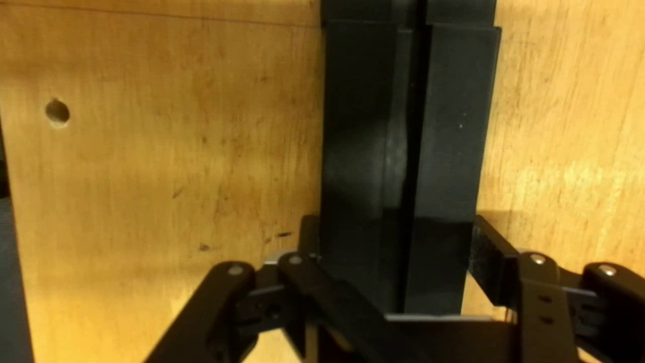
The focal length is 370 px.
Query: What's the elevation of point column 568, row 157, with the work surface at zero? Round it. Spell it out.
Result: zero centimetres
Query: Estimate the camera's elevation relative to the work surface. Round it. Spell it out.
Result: sixteen centimetres
